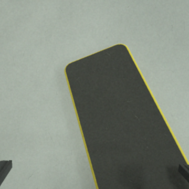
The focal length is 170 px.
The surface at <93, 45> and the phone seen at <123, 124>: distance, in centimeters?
9.4 cm
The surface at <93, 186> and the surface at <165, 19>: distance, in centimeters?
17.5 cm
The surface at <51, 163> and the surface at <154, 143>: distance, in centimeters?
8.7 cm
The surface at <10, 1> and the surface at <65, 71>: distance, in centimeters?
17.6 cm
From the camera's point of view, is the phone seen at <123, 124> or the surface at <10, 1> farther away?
the surface at <10, 1>
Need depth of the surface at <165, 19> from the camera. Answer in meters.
0.188 m
